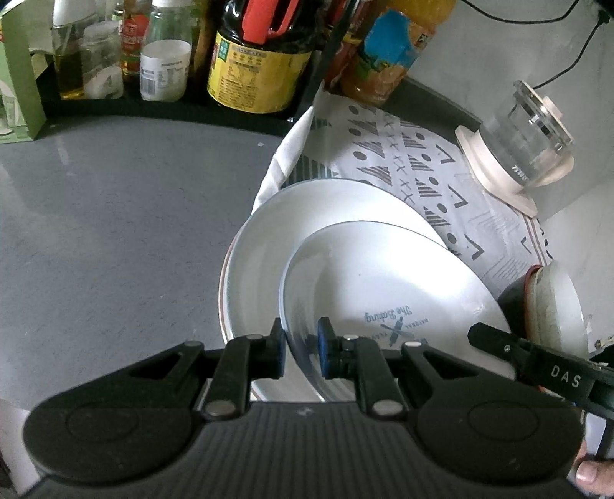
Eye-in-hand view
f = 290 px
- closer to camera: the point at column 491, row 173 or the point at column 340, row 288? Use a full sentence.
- Checking the point at column 491, row 173 against the point at column 340, row 288, the one with less depth is the point at column 340, row 288.
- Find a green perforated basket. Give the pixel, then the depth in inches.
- I can't answer that: there isn't a green perforated basket in the photo.
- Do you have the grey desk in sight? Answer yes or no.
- yes
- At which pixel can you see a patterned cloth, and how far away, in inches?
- column 422, row 169, 14.7 inches
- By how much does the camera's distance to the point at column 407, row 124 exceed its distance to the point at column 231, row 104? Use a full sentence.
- The additional distance from the camera to the point at column 407, row 124, beyond the point at column 231, row 104, is 5.9 inches.
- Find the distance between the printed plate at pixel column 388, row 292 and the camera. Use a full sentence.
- From the lens, the printed plate at pixel column 388, row 292 is about 8.1 inches away.
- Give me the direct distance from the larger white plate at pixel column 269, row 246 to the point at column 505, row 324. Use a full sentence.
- The distance separating the larger white plate at pixel column 269, row 246 and the point at column 505, row 324 is roughly 7.5 inches.
